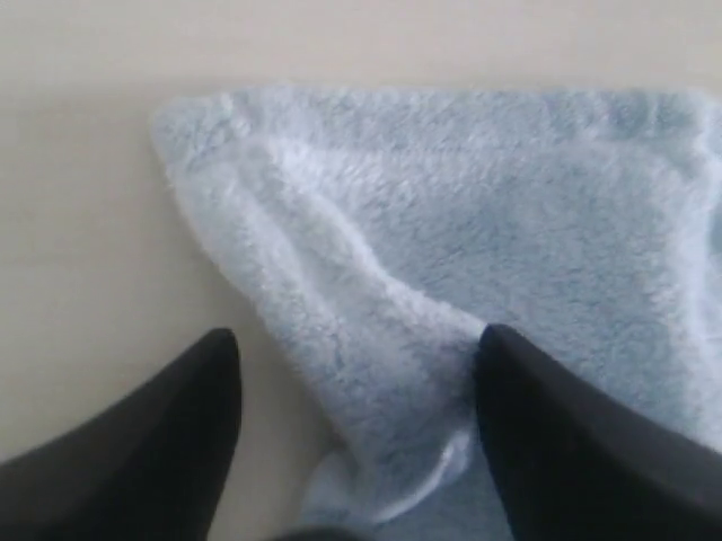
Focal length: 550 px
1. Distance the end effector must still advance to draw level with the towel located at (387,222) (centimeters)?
Looks like 4.0 cm.
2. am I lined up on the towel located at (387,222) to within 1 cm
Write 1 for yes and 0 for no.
0
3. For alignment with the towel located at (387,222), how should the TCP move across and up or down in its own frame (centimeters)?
Go 0.6 cm right and 2.6 cm up.
